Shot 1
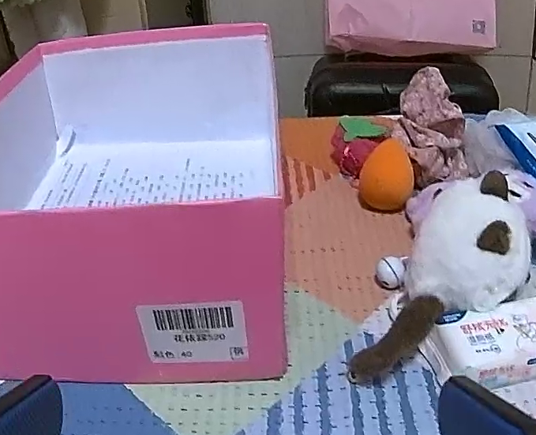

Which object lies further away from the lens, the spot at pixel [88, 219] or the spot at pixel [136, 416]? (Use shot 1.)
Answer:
In terms of distance to the camera, between the spot at pixel [88, 219] and the spot at pixel [136, 416] the larger belongs to the spot at pixel [136, 416].
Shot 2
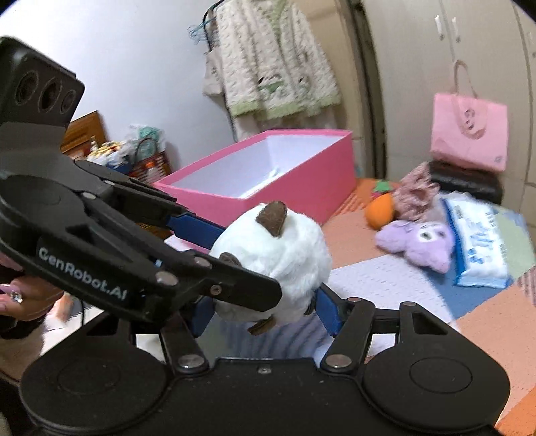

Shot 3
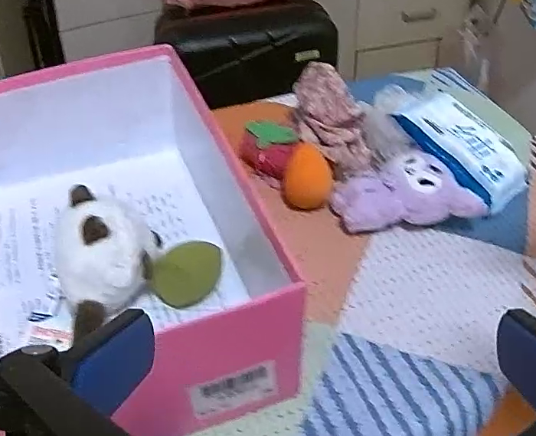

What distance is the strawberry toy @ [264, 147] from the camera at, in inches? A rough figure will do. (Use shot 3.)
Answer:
The image puts the strawberry toy @ [264, 147] at a depth of 19 in.
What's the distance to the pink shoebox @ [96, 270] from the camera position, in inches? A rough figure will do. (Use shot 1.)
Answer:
Measured from the camera, the pink shoebox @ [96, 270] is 10 in away.
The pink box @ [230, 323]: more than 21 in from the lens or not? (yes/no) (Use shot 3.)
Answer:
No
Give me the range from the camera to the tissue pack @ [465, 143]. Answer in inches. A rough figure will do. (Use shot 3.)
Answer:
The tissue pack @ [465, 143] is at a depth of 19 in.
